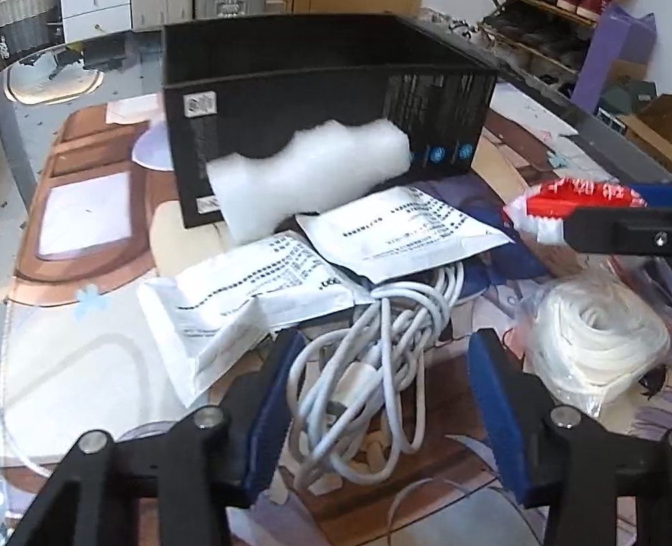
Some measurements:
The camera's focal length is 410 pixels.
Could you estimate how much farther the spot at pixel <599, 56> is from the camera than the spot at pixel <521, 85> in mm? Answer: My estimate is 665 mm.
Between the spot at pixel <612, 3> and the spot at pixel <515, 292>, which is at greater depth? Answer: Looks like the spot at pixel <612, 3>.
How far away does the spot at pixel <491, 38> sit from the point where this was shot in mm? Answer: Looks like 1650 mm.
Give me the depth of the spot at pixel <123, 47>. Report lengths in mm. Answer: 1541 mm.
